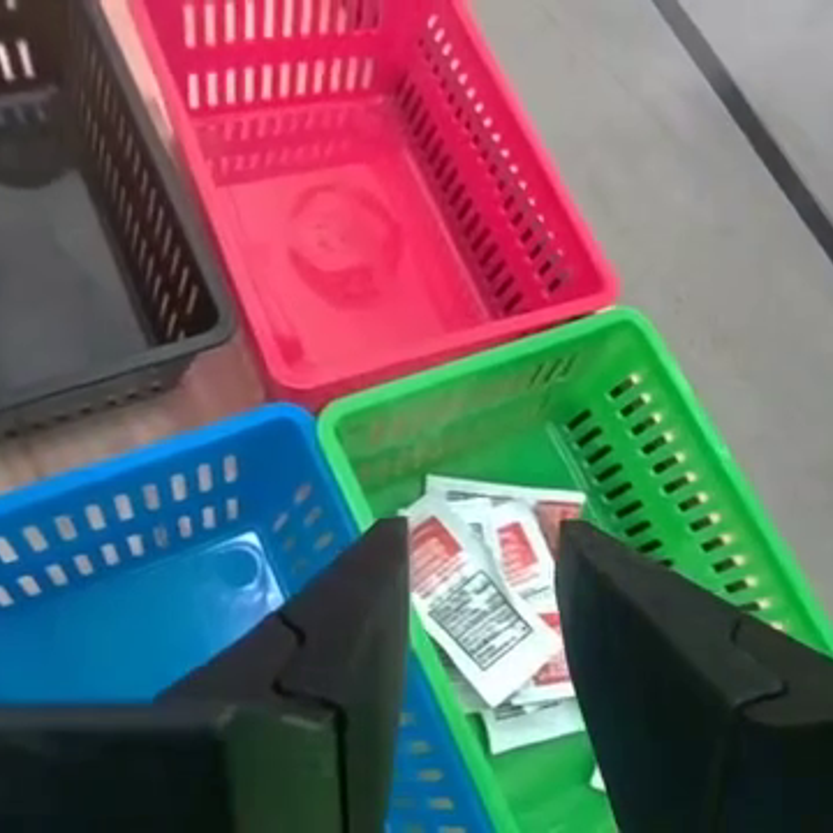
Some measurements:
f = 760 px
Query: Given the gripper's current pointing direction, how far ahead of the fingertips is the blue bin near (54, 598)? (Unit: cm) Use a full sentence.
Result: The axial distance from the jaws to the blue bin near (54, 598) is 8.2 cm.
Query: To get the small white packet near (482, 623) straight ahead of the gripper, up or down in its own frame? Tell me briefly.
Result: Shift down.
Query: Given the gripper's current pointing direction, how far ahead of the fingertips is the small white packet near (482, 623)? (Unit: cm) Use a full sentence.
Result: The axial distance from the jaws to the small white packet near (482, 623) is 9.1 cm.
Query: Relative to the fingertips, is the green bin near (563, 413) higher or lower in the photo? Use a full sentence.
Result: The green bin near (563, 413) is higher in the photo.
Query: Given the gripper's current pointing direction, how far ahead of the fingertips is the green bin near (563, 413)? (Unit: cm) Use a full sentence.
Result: The axial distance from the jaws to the green bin near (563, 413) is 15.4 cm.
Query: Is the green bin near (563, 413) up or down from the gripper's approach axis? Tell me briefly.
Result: Shift down.
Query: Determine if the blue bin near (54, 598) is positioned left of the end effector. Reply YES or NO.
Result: YES
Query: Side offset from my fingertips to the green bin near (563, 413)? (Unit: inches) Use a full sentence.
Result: I need to move sideways to line up with the green bin near (563, 413), and the move is 1.7 in right.
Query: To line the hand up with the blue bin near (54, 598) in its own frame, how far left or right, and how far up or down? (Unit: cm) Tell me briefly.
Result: Shift 11.0 cm left and 6.4 cm down.
